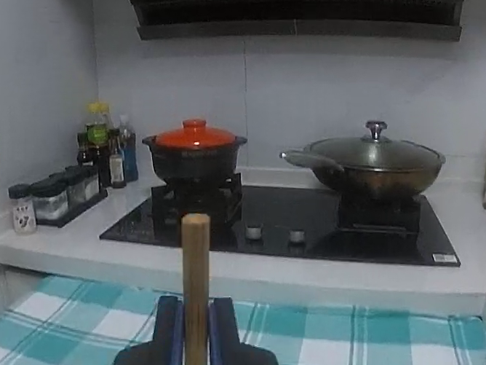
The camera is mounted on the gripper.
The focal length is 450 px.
I'm about to grab the red-lidded pot at (198,154). How wide is it? No need to be exact. Tell me briefly.
=> About 20cm.
Tell me the distance from the camera to the red-lidded pot at (198,154). No need to be exact. Answer in a sentence.
=> It's roughly 99cm from the lens.
